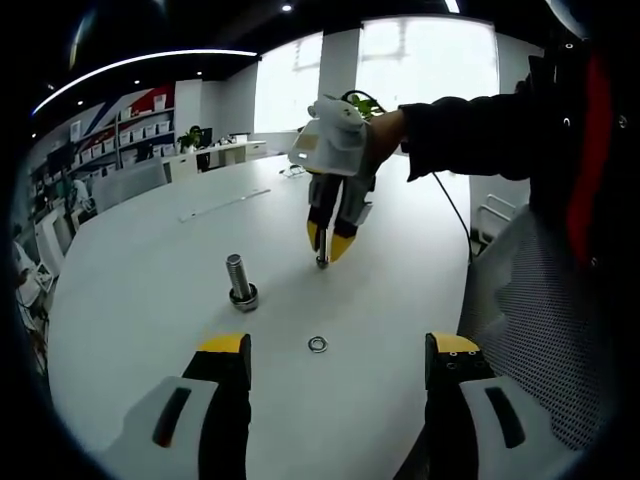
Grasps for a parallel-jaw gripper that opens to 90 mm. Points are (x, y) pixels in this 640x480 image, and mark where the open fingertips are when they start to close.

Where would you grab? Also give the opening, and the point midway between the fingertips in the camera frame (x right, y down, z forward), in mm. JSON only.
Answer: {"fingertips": [[222, 286], [256, 277]], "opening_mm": 40, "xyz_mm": [-102, 42, 216]}

